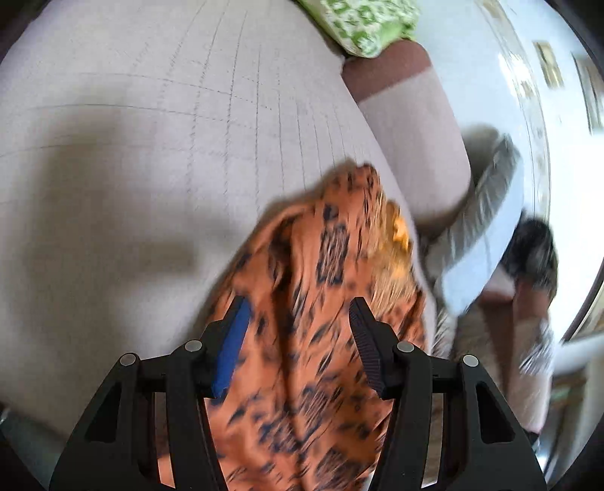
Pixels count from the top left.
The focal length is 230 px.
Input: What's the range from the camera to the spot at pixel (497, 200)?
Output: ~51.2 centimeters
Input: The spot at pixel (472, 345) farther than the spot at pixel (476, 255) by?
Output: ~12.4 centimeters
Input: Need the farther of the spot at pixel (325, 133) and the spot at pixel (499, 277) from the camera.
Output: the spot at pixel (499, 277)
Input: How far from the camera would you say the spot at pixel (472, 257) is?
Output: ~55.5 centimeters
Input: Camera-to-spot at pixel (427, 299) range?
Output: ~64.2 centimeters
